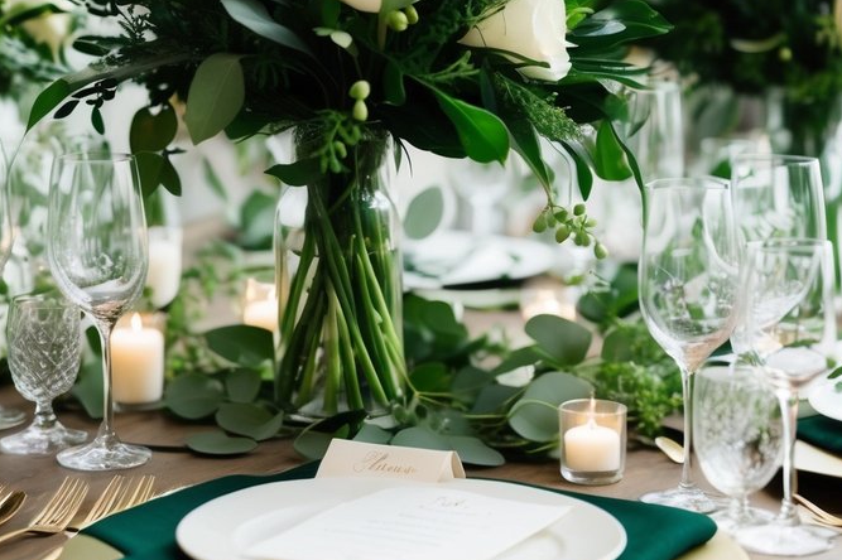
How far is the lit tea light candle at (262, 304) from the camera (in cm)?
160.7
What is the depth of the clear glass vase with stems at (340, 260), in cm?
139.6
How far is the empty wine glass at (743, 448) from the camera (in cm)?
109.1
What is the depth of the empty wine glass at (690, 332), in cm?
122.6
